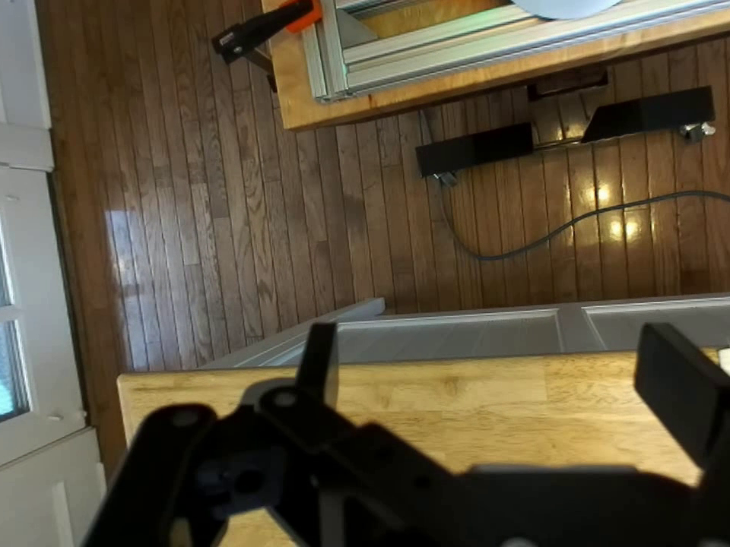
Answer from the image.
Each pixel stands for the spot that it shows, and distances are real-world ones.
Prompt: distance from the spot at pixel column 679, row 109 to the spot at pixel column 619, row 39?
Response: 0.78 metres

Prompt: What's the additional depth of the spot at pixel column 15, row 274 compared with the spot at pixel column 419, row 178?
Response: 0.25 metres

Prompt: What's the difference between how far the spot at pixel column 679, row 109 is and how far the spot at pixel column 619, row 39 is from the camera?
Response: 0.64 metres

